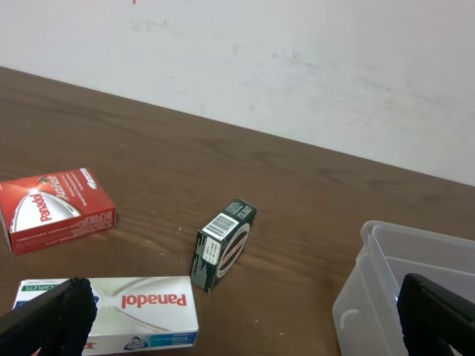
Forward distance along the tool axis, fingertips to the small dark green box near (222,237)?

Approx. 141 mm.

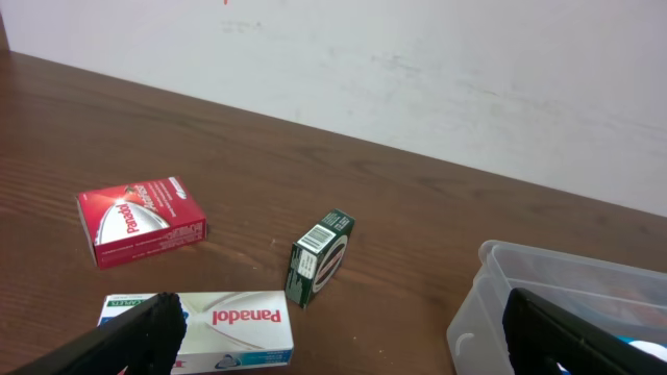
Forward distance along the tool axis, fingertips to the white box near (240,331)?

Approx. 91 mm.

